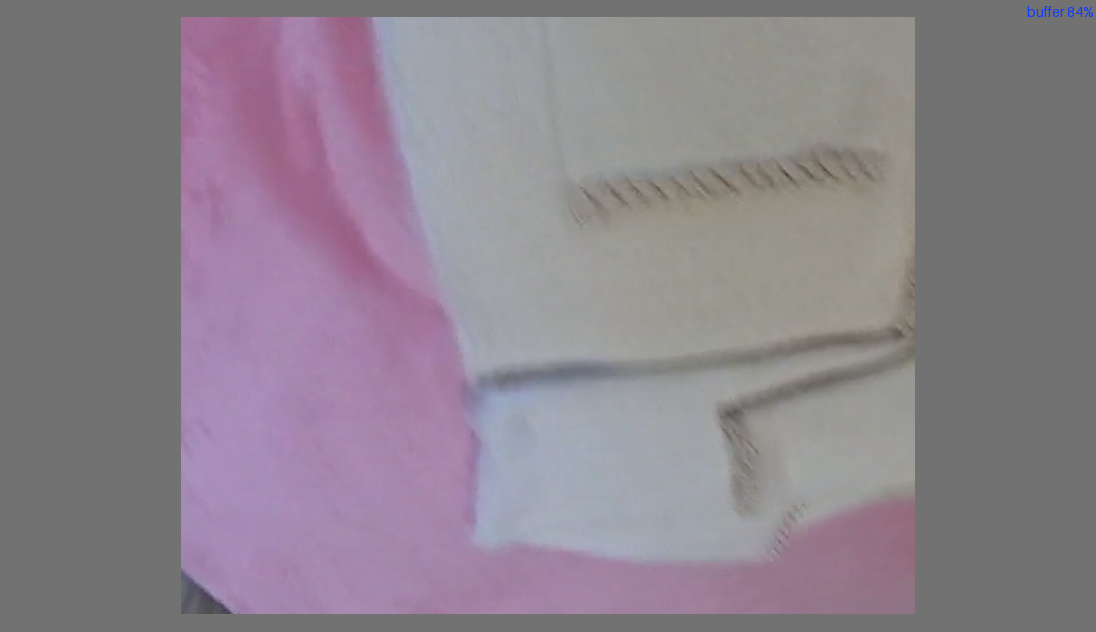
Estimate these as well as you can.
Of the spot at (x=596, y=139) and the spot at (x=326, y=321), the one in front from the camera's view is the spot at (x=596, y=139).
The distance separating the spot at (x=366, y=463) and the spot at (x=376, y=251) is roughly 7.1 inches.
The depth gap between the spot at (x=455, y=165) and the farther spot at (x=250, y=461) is 6.3 inches.
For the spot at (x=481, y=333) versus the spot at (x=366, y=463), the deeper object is the spot at (x=366, y=463).
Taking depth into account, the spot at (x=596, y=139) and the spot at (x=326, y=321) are 6.9 inches apart.
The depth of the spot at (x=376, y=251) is 12.6 inches.
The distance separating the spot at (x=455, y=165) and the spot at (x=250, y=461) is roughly 11.3 inches.
